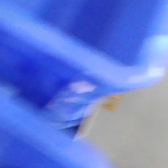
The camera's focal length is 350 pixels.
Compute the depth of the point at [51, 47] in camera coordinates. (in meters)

roughly 0.218 m

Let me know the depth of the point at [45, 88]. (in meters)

roughly 0.284 m

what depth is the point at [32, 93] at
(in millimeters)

roughly 308 mm

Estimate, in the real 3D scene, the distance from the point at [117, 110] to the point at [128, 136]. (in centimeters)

roughly 8.4 cm

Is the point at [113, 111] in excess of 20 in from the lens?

yep

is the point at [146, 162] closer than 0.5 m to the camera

nope

